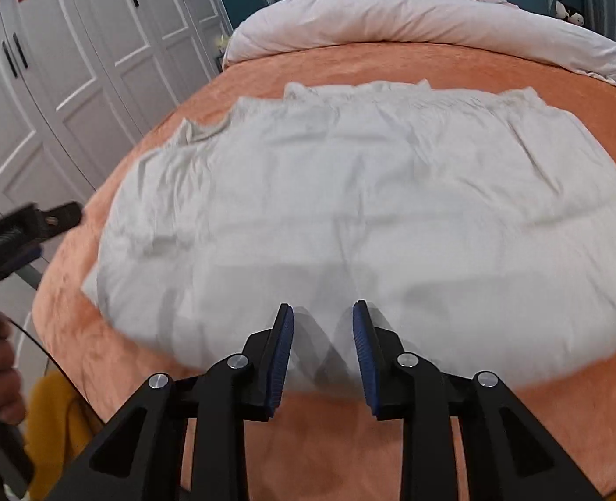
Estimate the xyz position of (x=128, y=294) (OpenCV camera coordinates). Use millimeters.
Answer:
(-157, 39, 195)

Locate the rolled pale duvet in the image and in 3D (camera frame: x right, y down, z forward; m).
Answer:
(411, 22), at (0.298, -0.679, 0.540)

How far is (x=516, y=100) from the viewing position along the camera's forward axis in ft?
0.58

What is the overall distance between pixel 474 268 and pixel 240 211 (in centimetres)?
14.0

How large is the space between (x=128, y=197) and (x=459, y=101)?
36.6cm

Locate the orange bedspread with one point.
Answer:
(557, 423)

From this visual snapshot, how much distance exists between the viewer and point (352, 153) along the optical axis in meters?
0.17

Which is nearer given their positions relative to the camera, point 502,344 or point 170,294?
point 502,344

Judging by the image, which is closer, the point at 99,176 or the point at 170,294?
the point at 170,294

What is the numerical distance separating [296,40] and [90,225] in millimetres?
849

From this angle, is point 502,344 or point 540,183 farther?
point 540,183

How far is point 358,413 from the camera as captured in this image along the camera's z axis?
143 millimetres

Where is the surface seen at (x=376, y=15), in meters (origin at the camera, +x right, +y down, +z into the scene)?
(0.198, -0.717, 0.568)

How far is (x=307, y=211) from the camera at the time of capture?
0.15 m

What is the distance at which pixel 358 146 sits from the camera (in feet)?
0.55

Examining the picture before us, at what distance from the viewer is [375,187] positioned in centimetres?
15.3

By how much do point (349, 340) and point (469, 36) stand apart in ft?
2.87

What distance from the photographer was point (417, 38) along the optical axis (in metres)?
0.58

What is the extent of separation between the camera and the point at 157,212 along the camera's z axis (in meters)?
0.24
